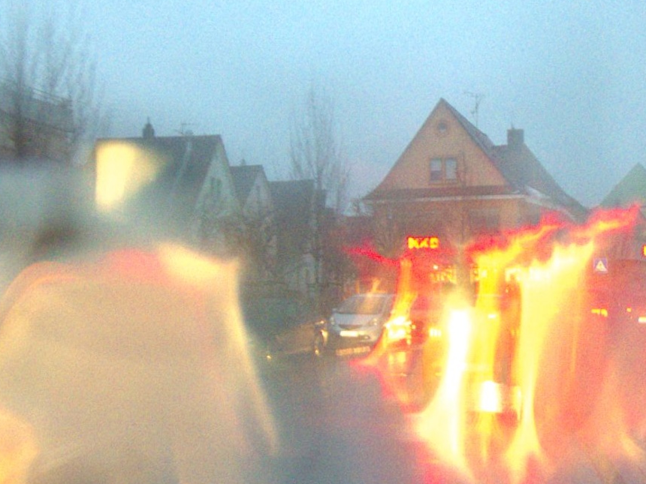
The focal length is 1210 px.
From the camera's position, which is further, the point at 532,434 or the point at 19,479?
the point at 532,434

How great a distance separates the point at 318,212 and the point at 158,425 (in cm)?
2049

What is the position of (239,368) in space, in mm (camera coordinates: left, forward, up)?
(1830, 26707, -2642)

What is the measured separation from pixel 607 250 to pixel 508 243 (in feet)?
29.5

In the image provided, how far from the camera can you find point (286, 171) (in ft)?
108

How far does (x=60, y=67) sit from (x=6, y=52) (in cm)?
86

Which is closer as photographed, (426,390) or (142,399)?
(142,399)

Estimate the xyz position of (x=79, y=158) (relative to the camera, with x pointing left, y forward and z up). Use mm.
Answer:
(3715, 18762, 1205)

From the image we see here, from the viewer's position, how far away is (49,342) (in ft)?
29.9

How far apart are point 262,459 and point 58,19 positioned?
1019 cm

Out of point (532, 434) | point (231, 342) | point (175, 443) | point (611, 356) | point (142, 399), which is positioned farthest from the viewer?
point (611, 356)

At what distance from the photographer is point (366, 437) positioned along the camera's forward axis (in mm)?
12989

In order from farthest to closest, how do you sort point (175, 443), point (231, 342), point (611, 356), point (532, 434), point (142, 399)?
point (611, 356), point (231, 342), point (532, 434), point (175, 443), point (142, 399)

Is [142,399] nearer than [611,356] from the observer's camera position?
Yes

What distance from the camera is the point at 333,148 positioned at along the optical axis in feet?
107

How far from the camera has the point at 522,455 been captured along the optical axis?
677 inches

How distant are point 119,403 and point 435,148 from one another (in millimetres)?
66760

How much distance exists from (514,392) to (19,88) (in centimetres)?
855

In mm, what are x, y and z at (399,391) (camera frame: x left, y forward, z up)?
(-1131, 17706, -2096)

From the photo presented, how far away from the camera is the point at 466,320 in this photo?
17.6m

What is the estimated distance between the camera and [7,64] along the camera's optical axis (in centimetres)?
1898

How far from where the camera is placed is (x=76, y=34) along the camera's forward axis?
19.2 metres

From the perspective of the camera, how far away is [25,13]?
62.1 ft
